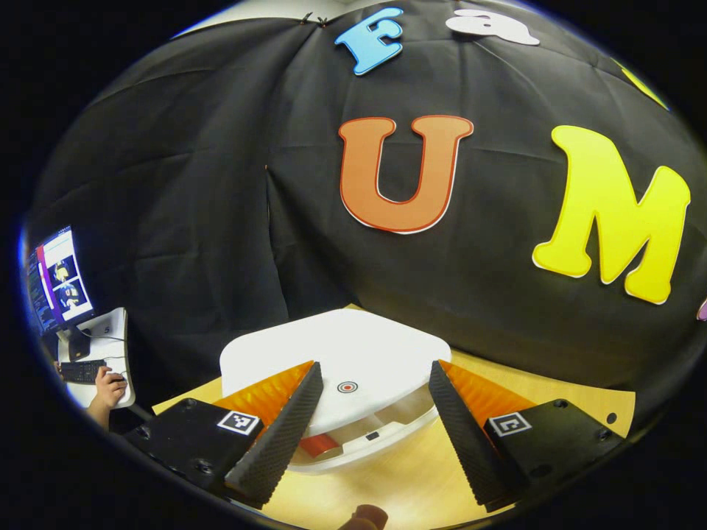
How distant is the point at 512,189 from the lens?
0.30 meters

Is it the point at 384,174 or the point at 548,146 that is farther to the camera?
the point at 384,174

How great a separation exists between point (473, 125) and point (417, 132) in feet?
0.36

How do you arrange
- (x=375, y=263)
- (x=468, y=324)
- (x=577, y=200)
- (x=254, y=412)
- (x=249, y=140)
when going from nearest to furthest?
(x=254, y=412)
(x=577, y=200)
(x=468, y=324)
(x=375, y=263)
(x=249, y=140)

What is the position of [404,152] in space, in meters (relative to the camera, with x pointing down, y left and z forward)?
(-0.251, -0.092, 0.403)

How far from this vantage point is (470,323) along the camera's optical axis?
1.417 ft

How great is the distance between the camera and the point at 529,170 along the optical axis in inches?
10.76

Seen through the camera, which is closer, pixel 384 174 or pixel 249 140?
pixel 384 174

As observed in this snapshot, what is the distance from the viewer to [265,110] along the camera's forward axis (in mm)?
568

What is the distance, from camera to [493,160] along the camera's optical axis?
30.9cm

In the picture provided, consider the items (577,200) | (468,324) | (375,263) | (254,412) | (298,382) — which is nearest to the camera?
(254,412)

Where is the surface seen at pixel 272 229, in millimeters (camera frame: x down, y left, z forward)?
(-130, 265, 722)

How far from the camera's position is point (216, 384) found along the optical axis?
411 mm

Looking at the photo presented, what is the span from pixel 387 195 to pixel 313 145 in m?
0.27

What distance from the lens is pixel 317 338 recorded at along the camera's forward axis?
22.7 cm

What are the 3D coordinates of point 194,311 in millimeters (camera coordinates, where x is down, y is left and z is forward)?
(179, 571, 683)

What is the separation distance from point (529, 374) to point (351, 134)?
788 millimetres

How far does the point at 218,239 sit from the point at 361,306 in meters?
0.52

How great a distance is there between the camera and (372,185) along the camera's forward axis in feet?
1.53

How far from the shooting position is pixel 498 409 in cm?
7.0

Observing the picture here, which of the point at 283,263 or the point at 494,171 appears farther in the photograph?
the point at 283,263

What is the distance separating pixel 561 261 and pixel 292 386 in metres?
0.42

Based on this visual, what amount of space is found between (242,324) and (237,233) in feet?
1.25
